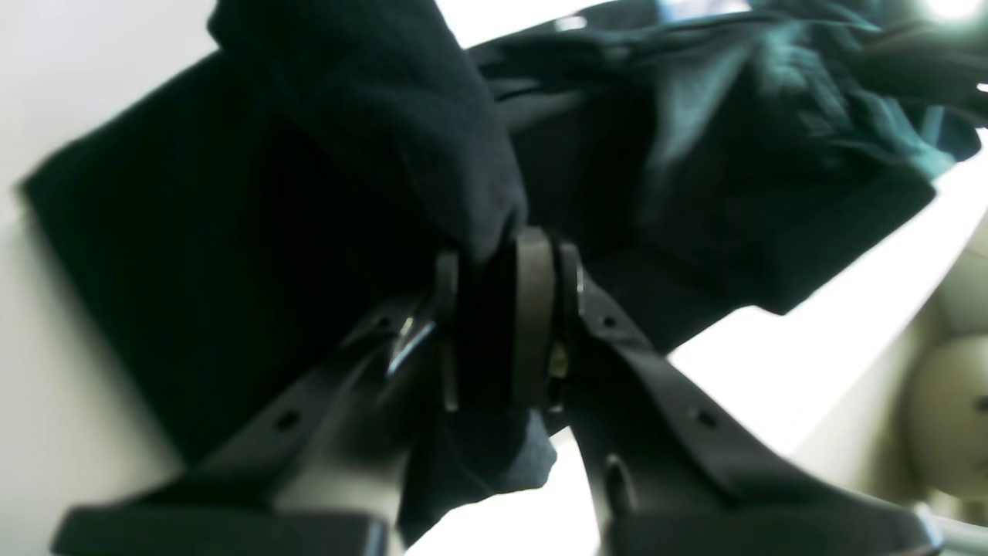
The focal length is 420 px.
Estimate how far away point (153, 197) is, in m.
0.139
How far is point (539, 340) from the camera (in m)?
0.096
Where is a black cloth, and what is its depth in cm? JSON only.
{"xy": [732, 194], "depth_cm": 22.5}
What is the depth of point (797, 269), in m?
0.212
